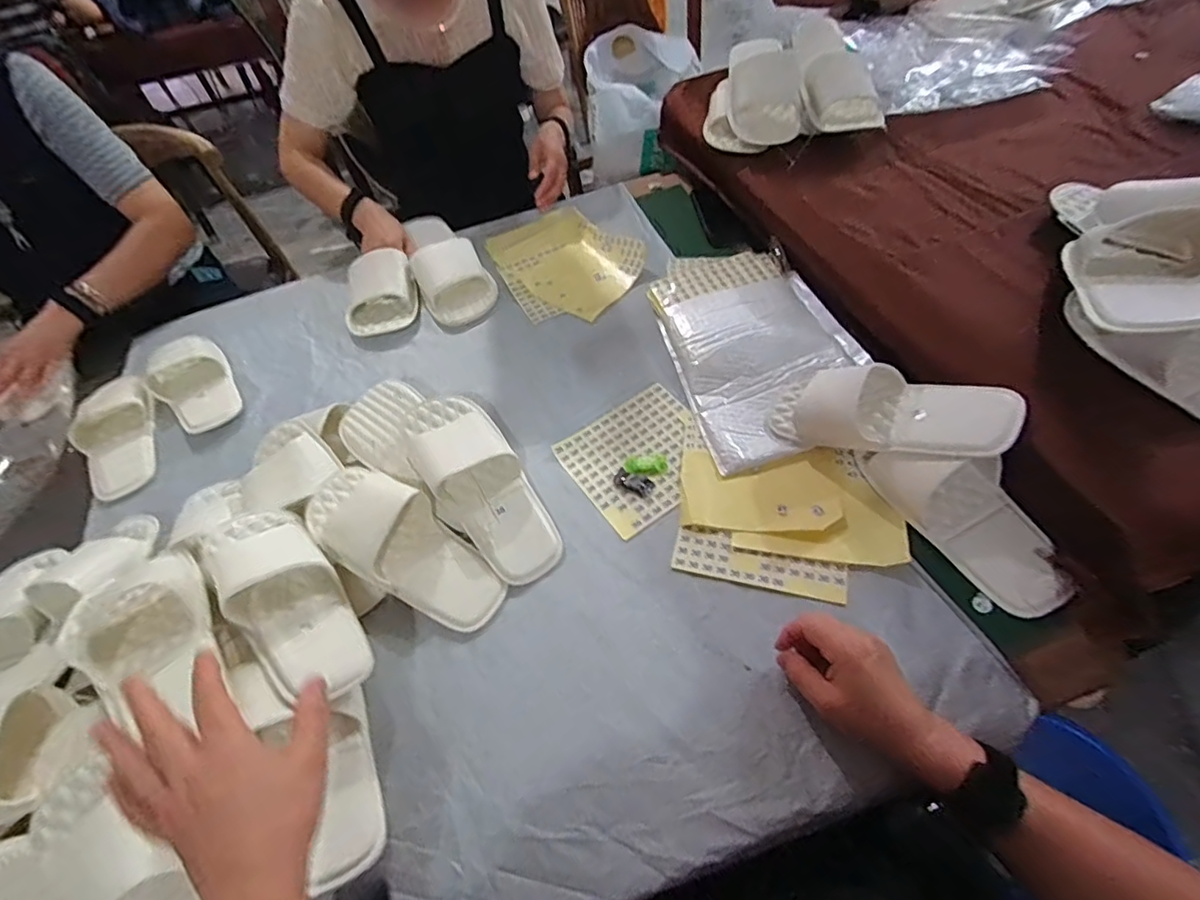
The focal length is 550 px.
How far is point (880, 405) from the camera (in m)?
0.545
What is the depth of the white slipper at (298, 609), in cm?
54.8
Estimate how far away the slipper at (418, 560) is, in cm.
57.8
